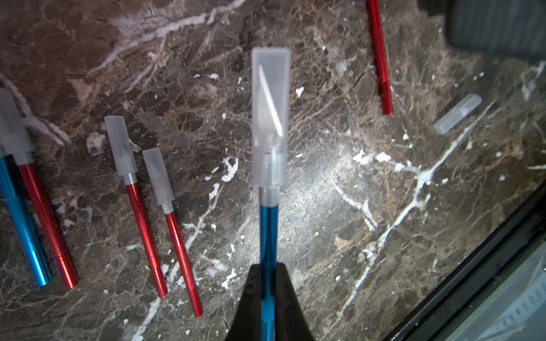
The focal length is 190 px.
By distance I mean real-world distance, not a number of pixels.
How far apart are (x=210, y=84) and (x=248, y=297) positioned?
0.451ft

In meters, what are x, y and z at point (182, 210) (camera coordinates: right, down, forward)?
(-0.072, 0.036, 0.162)

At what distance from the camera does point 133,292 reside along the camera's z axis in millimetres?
165

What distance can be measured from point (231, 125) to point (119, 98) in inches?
3.27

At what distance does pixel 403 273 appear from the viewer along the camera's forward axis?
0.207m

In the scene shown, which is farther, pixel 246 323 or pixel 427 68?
pixel 427 68

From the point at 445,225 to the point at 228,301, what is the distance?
9.35 inches

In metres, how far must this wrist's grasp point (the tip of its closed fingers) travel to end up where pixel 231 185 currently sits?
0.084

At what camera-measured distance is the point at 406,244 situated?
201 millimetres

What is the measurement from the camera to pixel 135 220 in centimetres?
15.7

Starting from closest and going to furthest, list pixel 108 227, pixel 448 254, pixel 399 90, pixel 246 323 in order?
pixel 246 323 → pixel 108 227 → pixel 399 90 → pixel 448 254

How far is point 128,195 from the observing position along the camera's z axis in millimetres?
153

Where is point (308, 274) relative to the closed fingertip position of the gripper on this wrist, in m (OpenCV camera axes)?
(0.039, 0.050, 0.093)

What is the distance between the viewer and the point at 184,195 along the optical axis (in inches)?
6.30

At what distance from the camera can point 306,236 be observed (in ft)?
0.598

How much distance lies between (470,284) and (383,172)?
0.586 feet

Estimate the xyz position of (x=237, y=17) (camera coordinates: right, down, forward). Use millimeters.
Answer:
(-23, -106, 146)

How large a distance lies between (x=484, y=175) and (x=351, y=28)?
0.204 metres

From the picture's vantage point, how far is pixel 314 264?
0.617ft

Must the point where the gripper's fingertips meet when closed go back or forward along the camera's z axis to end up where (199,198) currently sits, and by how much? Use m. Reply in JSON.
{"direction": "forward", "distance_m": 0.067}

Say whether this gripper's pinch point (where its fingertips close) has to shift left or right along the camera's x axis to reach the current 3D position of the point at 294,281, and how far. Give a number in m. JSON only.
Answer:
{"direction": "right", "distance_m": 0.026}

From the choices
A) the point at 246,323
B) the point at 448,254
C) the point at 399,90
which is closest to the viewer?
the point at 246,323

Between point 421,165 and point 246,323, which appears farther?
point 421,165

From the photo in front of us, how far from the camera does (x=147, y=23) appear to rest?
138mm

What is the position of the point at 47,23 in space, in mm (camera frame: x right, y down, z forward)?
(-150, -90, 129)

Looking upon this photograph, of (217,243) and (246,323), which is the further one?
(217,243)

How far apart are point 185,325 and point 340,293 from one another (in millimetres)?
154
